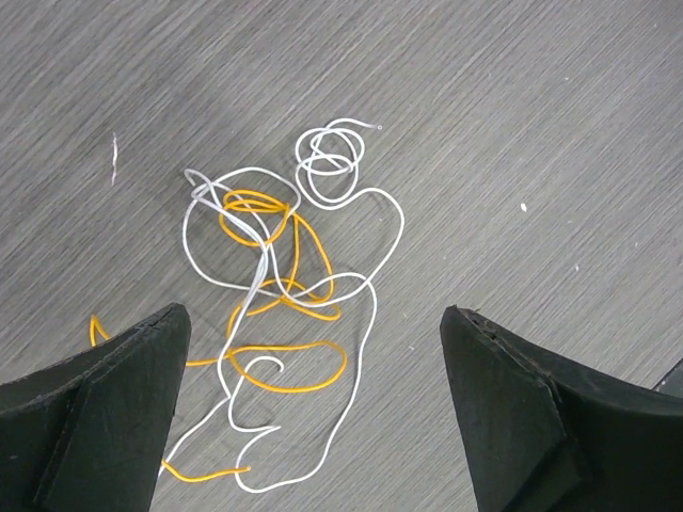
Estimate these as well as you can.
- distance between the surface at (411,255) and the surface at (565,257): 0.111 m
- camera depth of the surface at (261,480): 0.288 m
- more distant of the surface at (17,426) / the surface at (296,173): the surface at (296,173)
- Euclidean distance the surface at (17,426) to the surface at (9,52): 0.219 m
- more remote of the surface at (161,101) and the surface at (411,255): the surface at (411,255)
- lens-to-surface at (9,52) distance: 0.210 m
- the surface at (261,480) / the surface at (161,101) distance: 0.230 m
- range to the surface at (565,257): 0.312 m
